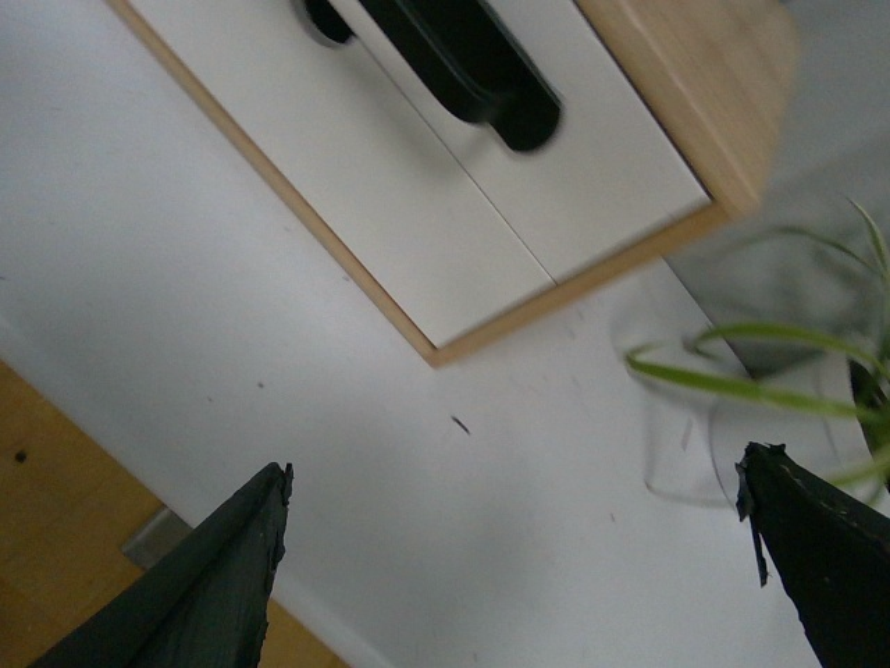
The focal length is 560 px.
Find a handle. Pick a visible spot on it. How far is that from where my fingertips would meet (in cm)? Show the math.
Where the fingertips would meet: at (489, 465), depth ≈ 10.0 cm
Handle: at (455, 42), depth ≈ 19.9 cm
Forward = object depth - fingertip depth = 19.9 - 10.0 = 9.9 cm
Right of the fingertips ≈ -0.4 cm
Down from the fingertips ≈ -13.0 cm
Straight-line distance = √(forward² + right² + down²) = √(9.9² + (-0.4)² + (-13.0)²) = 16.3 cm
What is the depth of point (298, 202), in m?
0.328
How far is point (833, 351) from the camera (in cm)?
47.9
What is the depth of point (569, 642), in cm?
35.2
